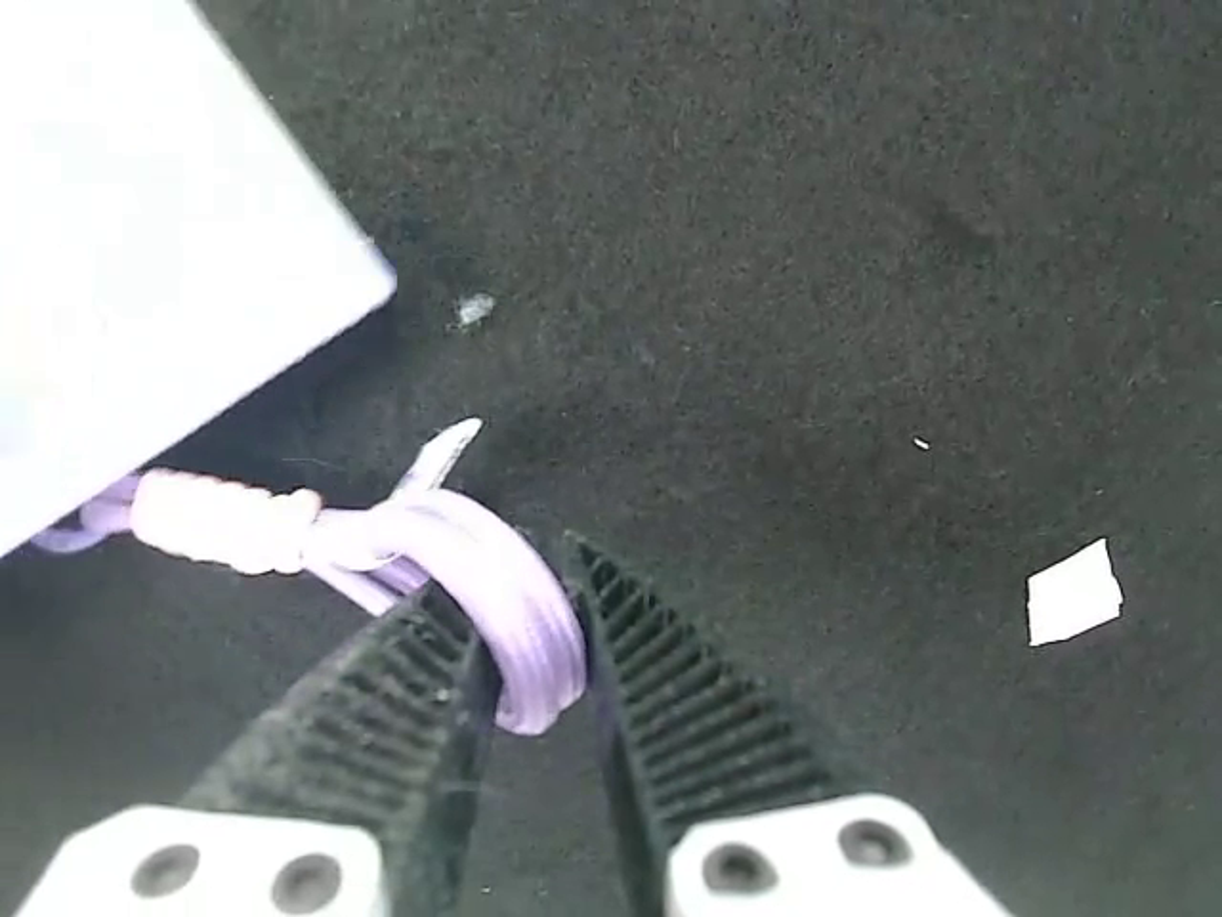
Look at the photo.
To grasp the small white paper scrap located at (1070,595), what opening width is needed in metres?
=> 0.024
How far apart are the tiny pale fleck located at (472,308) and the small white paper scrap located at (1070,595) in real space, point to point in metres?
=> 0.162
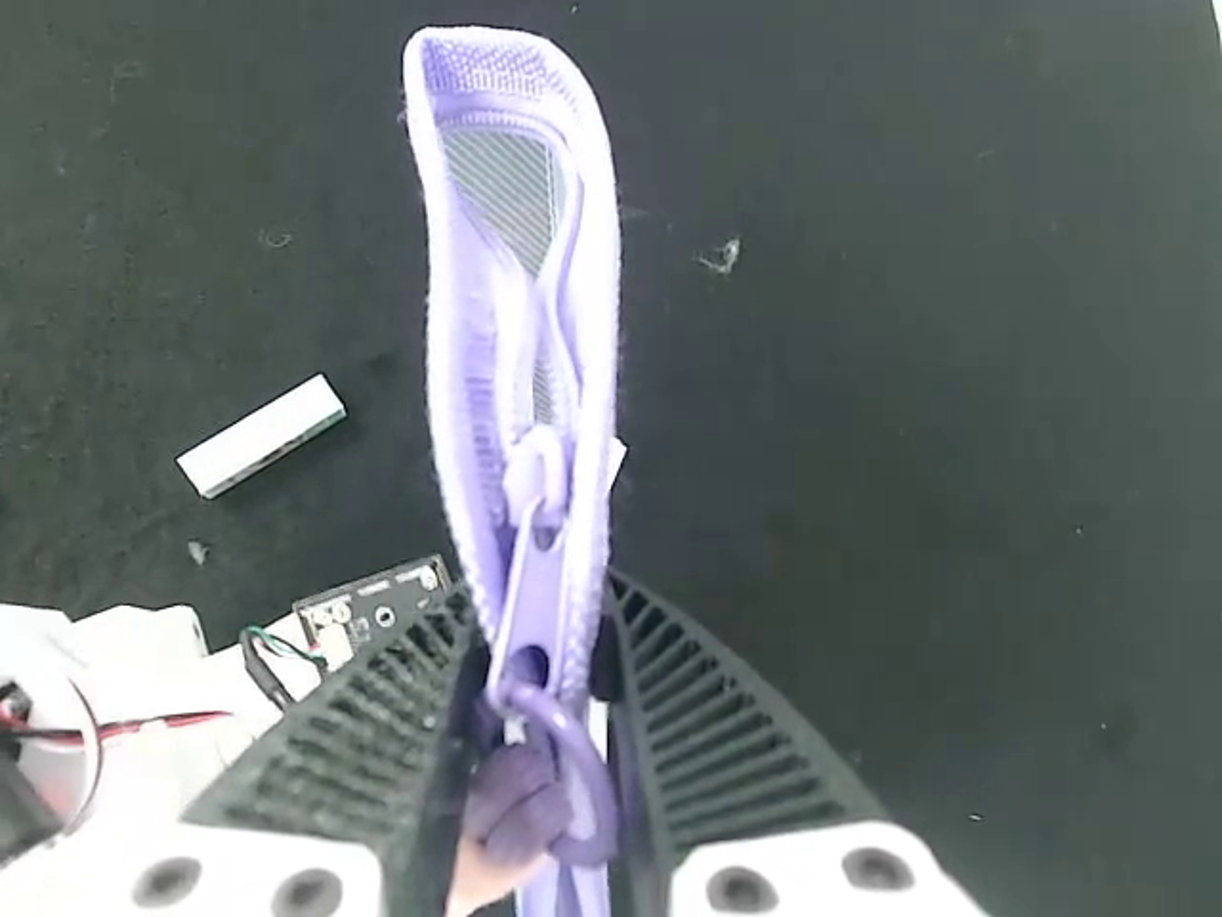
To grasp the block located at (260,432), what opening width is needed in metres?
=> 0.020
